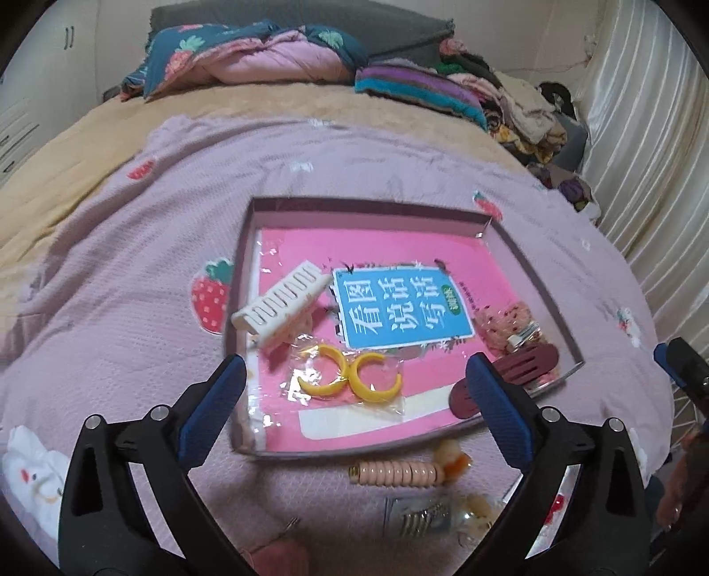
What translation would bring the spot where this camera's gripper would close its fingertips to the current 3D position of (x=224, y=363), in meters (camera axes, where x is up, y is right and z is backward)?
(0.002, -0.051, 0.034)

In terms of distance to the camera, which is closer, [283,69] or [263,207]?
[263,207]

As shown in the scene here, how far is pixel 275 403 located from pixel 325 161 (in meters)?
0.351

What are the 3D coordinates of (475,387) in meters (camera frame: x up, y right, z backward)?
(-0.043, 0.050, -0.098)

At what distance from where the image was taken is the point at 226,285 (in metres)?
0.218

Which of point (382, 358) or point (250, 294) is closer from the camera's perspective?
point (382, 358)

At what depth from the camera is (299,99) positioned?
701 mm

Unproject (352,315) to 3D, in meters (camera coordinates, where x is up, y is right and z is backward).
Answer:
(-0.027, -0.001, -0.224)

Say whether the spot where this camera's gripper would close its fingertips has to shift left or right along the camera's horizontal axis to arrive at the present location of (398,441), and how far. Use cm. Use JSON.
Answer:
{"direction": "right", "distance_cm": 2.5}

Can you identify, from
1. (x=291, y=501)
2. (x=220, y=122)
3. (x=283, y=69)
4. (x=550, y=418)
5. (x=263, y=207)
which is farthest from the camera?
(x=283, y=69)

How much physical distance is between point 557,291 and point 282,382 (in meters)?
0.364

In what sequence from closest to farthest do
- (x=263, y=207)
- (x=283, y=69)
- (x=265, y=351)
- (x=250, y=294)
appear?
(x=265, y=351) < (x=250, y=294) < (x=263, y=207) < (x=283, y=69)

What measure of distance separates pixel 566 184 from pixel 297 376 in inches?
68.49

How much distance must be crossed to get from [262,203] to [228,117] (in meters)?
0.472

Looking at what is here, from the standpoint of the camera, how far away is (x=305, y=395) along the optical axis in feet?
0.570

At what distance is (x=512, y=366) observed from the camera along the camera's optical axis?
0.194 m

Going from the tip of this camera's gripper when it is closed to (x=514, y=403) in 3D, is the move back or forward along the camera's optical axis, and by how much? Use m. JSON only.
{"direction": "back", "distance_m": 0.059}

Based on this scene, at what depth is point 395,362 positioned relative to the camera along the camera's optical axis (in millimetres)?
204

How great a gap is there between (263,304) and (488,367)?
13.7cm

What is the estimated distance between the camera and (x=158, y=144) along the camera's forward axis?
0.349 m

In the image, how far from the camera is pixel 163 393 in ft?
0.483

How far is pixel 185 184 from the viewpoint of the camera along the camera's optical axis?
0.944ft

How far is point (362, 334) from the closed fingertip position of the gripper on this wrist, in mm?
85

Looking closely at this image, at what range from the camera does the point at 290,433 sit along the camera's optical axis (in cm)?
15.4

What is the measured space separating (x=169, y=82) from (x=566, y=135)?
226.2cm

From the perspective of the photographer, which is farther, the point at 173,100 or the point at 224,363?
the point at 173,100

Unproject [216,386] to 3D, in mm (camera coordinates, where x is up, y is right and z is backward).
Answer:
(-37, -49, -83)
